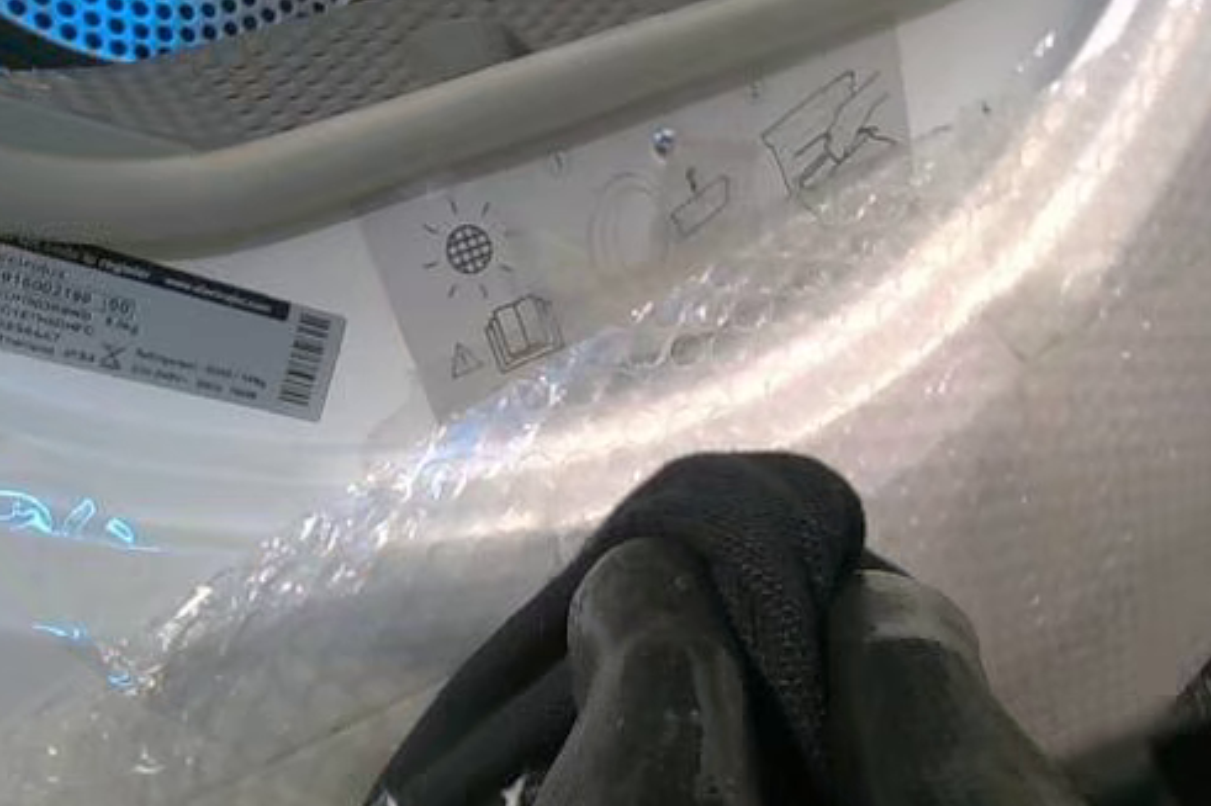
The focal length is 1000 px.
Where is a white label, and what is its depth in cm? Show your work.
Pixel: (75, 306)
Endpoints: (86, 367), (112, 252)
Apparent size = sqrt((112 - 86)^2 + (367 - 252)^2) = 118 px
Real size: about 2.0 cm
Distance from the camera = focal length * real size / apparent size = 1000 * 2.0 / 118 = 16.9 cm
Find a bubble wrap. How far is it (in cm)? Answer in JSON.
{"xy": [1066, 336], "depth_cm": 24.9}
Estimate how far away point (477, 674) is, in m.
0.11
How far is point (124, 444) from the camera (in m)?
0.17
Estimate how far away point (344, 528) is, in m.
0.18
